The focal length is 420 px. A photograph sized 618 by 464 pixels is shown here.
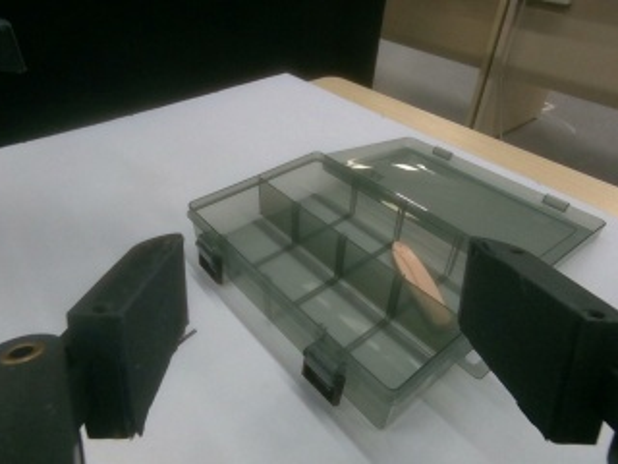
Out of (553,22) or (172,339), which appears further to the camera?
(553,22)

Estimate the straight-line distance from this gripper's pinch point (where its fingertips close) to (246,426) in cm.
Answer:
14.7

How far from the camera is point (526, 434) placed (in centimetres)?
22.4

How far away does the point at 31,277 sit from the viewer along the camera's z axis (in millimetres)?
296

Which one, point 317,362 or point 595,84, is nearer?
point 317,362

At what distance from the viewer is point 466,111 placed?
82.22 inches

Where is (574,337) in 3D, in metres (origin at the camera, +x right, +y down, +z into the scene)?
(0.041, 0.016, 0.067)

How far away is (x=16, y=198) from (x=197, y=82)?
0.558m

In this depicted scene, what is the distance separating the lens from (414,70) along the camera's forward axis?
2406 mm

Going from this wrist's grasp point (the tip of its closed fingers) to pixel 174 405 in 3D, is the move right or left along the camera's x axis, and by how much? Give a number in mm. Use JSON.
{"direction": "left", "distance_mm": 76}

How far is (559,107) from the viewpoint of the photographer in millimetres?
2075

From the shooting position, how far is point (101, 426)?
0.065 metres

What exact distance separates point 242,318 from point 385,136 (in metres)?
0.304

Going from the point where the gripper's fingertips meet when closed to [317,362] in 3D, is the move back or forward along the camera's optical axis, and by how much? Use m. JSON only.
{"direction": "forward", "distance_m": 0.107}

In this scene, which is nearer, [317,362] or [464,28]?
[317,362]

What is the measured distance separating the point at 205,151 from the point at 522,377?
16.47 inches

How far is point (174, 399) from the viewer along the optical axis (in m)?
0.228

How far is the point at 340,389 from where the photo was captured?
220 millimetres

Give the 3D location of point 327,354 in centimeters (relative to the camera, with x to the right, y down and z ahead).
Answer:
(0.9, 6.3, 21.6)

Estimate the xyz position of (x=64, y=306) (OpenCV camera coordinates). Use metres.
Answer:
(-0.168, 0.051, 0.278)

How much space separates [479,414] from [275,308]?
127 millimetres

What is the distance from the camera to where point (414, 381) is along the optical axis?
0.662 ft

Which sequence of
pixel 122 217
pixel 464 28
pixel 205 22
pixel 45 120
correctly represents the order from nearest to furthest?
1. pixel 122 217
2. pixel 45 120
3. pixel 205 22
4. pixel 464 28

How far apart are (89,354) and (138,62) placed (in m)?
0.815

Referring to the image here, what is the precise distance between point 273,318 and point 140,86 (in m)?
0.676

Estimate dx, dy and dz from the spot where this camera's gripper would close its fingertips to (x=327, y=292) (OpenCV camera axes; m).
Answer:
(0.010, 0.036, 0.182)

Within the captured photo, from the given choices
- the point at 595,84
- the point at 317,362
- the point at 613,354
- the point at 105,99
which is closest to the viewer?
the point at 613,354
